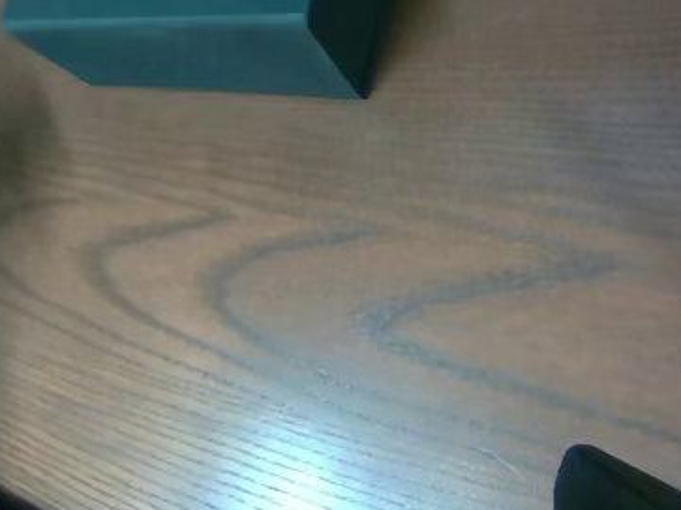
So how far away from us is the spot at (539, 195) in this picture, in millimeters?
approximately 289 mm

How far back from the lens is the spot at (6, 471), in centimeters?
approximately 36.9 cm

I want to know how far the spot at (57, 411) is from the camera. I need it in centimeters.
approximately 36.4 cm

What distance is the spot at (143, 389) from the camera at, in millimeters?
approximately 344 mm

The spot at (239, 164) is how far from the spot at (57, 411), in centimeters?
approximately 19.5 cm

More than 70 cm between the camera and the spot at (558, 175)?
no

